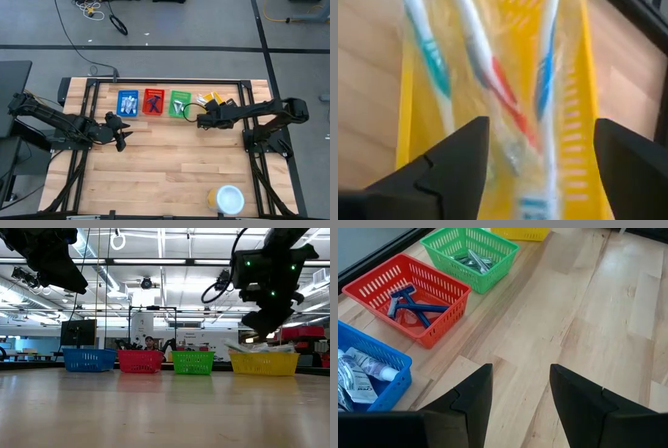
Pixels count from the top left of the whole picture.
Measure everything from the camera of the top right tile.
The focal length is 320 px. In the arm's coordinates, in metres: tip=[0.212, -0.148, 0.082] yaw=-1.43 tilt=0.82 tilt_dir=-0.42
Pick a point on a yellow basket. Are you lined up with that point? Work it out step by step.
Yellow basket: at (585, 73)
Going straight down, the gripper lands at: (451, 149)
Offset right in the image ≈ 0.064 m
Offset up in the image ≈ 0.044 m
Image right, in the arm's axes = (cos(yaw), sin(yaw)) = (cos(-1.43), sin(-1.43)) = (0.140, -0.990)
Image up, in the arm's axes = (-sin(yaw), cos(yaw)) = (0.990, 0.140)
Move = offset right × image right + offset up × image up = 0.064 × (0.140, -0.990) + 0.044 × (0.990, 0.140) = (0.053, -0.057) m
New position = tip + move = (0.212, -0.148) + (0.053, -0.057) = (0.265, -0.205) m
Distance to move = √(0.053² + (-0.057)²) = 0.078 m
Lined up (within 0.02 m)? 0.078 ≥ 0.02, so no
